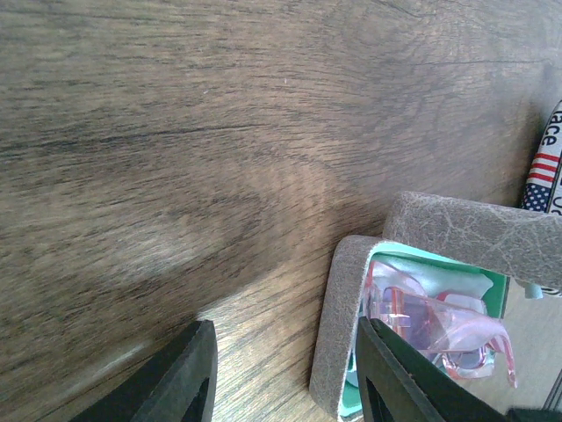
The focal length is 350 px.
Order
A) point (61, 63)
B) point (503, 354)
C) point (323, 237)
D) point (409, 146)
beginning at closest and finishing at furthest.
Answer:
point (61, 63) < point (323, 237) < point (409, 146) < point (503, 354)

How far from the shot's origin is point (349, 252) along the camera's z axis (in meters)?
0.12

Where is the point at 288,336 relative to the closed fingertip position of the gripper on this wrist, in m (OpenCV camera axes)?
(0.001, 0.008, 0.025)

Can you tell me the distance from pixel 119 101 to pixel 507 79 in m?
0.24

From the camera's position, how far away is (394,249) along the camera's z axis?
130mm

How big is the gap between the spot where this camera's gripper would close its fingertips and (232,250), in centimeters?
2.9

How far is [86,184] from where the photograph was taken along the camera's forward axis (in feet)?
0.24

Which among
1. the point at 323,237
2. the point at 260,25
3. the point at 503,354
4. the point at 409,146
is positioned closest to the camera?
the point at 260,25

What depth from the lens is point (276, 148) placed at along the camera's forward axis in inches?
4.18

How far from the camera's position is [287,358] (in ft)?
0.40

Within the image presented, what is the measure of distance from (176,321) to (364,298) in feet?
0.23

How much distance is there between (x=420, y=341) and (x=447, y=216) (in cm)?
7.8

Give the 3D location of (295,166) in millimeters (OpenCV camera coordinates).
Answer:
(4, -15, 112)

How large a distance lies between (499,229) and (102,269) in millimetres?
98

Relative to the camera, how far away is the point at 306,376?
12.9 cm

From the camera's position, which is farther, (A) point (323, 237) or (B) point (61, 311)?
(A) point (323, 237)

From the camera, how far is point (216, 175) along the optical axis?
94 mm

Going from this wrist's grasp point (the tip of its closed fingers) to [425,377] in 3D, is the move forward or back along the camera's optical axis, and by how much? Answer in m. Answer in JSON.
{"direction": "back", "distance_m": 0.035}

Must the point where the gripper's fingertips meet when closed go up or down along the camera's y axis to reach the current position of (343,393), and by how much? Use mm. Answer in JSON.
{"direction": "down", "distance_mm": 30}

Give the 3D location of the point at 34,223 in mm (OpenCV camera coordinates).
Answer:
(-51, 2, 69)

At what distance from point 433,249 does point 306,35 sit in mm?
76

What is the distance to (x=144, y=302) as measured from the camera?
0.09 metres

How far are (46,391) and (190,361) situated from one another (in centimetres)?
3.3

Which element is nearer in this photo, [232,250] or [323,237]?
[232,250]

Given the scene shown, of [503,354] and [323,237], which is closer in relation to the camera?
[323,237]

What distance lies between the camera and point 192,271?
9.3 centimetres

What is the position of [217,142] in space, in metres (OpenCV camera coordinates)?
(-0.018, -0.019, 0.093)
